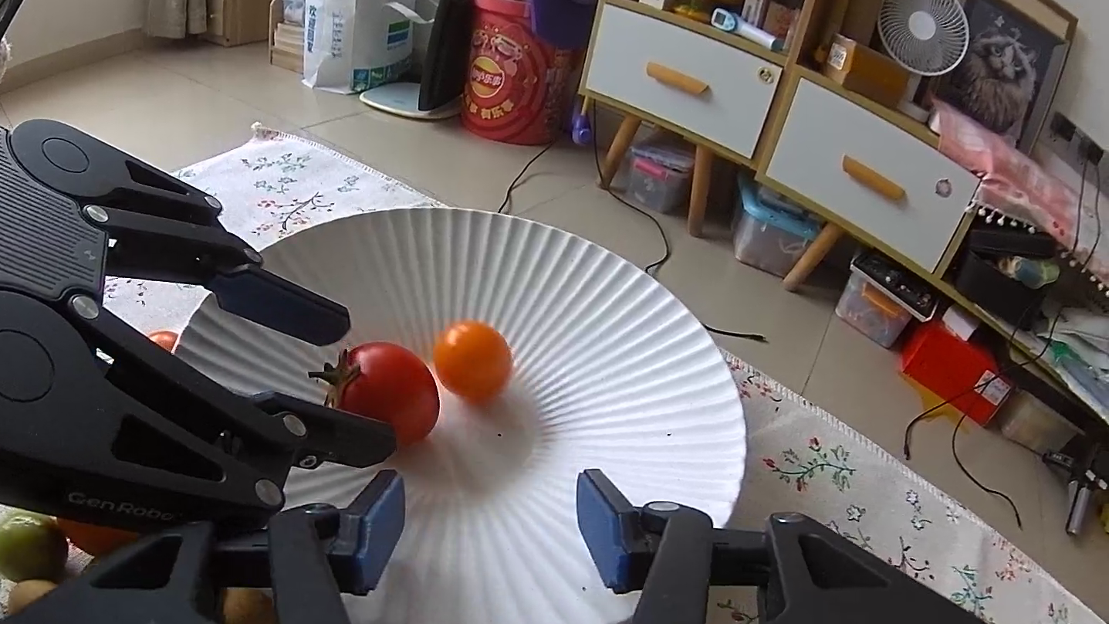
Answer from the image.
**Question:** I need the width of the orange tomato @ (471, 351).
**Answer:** Something like 3.2 centimetres.

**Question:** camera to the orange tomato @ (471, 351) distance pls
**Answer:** Maybe 21.7 centimetres.

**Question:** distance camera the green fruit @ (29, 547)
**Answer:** The depth is 13.3 centimetres.

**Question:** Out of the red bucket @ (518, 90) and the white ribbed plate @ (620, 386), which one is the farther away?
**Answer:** The red bucket.

